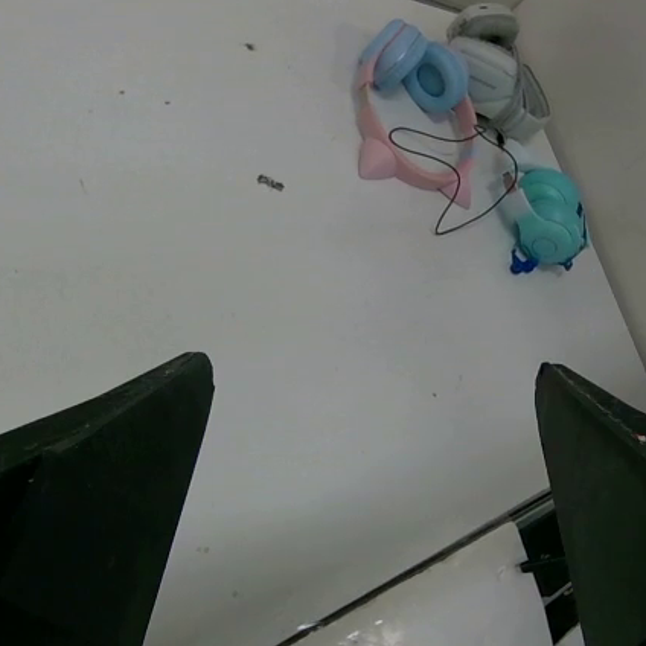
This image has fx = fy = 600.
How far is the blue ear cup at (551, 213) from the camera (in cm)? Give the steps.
True size: about 13.0 cm
Edge pixels: (551, 169), (551, 264)
Size in the image = 264 - 169 = 95 px
Distance from the camera = focal length * true size / size in the image = 600 * 13.0 / 95 = 82.1 cm
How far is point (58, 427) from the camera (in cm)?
9.6
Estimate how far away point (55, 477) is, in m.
0.083
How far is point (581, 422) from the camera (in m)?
0.116
